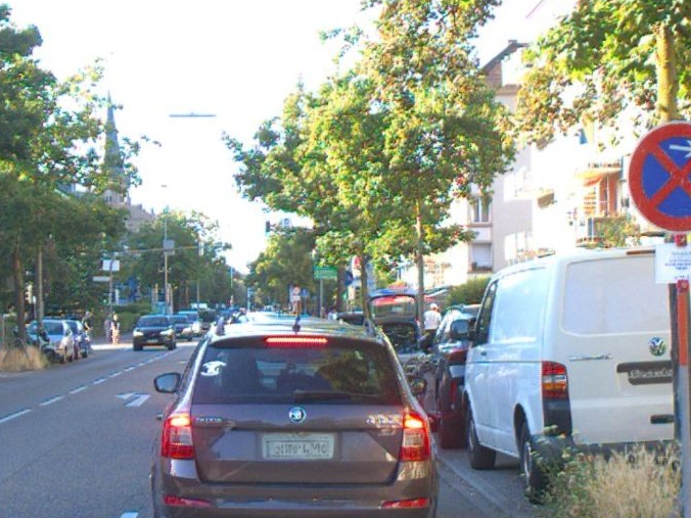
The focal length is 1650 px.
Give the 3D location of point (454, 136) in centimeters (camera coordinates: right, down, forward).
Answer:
(189, -204, 2886)

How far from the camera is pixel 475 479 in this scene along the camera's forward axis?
51.6ft

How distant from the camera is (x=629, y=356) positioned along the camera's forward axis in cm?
1287

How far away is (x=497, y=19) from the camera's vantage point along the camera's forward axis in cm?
2285

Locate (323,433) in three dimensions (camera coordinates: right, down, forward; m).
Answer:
(-0.12, 0.93, 9.12)

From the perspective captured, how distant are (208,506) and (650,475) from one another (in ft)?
9.91

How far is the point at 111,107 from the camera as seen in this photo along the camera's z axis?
166 feet

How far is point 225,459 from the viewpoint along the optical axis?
9190 millimetres

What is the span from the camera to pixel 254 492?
8.99m

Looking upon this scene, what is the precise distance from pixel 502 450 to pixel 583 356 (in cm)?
240

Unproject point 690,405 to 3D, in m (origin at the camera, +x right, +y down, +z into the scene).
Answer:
(2.28, 0.92, 10.94)

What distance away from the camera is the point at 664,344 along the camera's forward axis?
1301 centimetres

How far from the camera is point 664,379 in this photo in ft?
41.2

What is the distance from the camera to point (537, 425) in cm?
1327

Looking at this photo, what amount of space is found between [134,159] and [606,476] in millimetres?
40734
